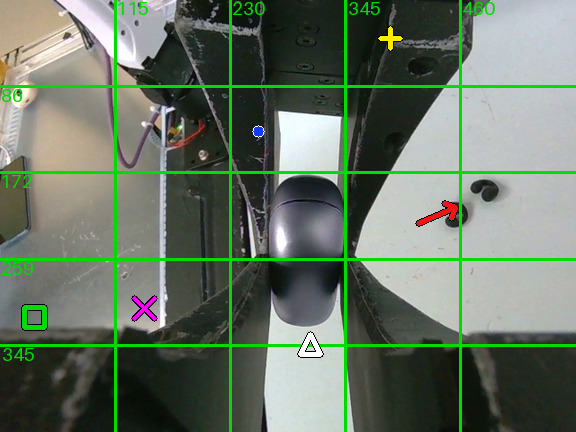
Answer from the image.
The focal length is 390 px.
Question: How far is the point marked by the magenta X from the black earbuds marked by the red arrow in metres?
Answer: 0.405 m

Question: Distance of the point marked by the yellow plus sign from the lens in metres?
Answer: 0.092 m

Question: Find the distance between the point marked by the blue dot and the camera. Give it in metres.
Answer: 0.126 m

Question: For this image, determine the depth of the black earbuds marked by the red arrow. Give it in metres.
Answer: 0.392 m

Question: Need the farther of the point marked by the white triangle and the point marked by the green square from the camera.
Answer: the point marked by the green square

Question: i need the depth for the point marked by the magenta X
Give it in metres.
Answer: 0.518 m

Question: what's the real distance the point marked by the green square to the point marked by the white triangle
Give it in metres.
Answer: 0.440 m

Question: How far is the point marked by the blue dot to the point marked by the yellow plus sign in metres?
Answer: 0.051 m

